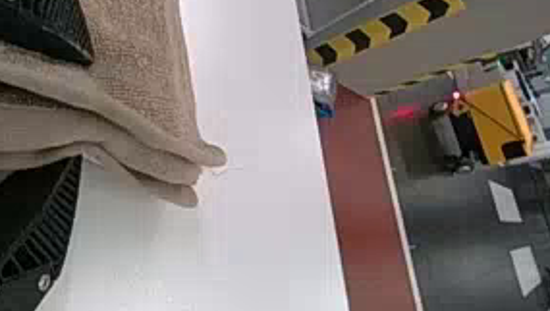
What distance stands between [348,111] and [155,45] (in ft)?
8.377

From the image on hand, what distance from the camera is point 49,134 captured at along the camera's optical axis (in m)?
0.161

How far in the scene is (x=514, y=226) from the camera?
6.543 metres

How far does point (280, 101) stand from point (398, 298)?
253.3cm

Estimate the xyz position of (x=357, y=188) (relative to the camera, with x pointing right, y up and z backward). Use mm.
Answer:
(480, -189, -2535)

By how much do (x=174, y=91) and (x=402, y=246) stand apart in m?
2.853

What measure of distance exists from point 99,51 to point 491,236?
5.599m

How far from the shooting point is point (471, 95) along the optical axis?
4170mm

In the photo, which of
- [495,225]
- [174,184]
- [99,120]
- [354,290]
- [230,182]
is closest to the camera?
[99,120]

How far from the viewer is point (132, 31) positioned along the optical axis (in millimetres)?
212

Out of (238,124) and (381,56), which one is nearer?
(238,124)

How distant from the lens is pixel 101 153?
7.30 inches

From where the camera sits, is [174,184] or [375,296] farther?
[375,296]

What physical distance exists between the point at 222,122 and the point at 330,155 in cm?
210.2

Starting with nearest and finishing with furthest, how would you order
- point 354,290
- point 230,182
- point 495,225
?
point 230,182 < point 354,290 < point 495,225

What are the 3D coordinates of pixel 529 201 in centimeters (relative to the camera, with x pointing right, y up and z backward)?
(504.0, -90.2, -880.6)

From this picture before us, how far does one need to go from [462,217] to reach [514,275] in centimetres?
186.8

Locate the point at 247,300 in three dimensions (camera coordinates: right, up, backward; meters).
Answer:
(-0.016, -0.084, -0.249)

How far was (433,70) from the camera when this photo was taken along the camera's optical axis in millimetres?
2574

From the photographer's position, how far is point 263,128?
0.303m

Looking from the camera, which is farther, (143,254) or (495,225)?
(495,225)

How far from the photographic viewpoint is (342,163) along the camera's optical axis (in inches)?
96.13

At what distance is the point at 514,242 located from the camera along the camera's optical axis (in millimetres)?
6157
